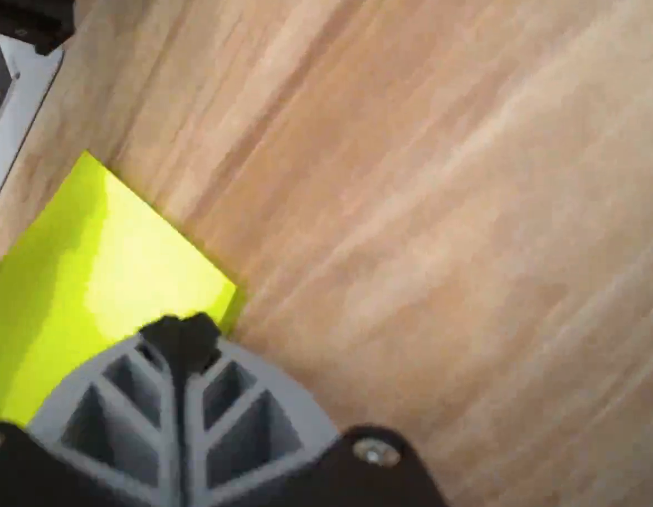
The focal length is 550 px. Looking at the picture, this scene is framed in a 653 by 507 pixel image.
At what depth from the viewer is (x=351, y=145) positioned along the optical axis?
0.343 ft

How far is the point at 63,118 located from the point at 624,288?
17.6 cm

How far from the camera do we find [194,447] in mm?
76

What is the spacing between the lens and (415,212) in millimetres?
96

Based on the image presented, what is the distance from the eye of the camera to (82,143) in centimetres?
16.9

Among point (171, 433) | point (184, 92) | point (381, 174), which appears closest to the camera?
point (171, 433)

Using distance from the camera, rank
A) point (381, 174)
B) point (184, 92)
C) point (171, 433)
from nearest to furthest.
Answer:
point (171, 433) < point (381, 174) < point (184, 92)

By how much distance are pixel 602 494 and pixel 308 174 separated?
0.071 meters

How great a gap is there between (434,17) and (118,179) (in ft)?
0.326

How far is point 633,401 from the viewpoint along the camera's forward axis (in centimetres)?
7.5

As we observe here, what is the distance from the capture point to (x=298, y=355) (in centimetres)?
10.7

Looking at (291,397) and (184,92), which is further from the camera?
(184,92)

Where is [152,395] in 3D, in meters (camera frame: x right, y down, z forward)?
(-0.028, 0.025, 0.091)

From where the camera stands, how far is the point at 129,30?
15.9cm

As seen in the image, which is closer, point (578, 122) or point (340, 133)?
point (578, 122)

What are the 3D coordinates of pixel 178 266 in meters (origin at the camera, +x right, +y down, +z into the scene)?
(-0.034, 0.004, 0.126)

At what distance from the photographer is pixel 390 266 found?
3.86 inches

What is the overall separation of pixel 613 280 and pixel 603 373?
0.012 m

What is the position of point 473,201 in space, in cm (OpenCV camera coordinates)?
(2.3, -0.8, 9.0)

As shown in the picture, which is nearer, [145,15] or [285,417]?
[285,417]

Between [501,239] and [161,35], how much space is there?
112 millimetres

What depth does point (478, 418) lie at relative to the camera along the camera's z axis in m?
0.087

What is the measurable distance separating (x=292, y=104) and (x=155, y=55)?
2.34 inches
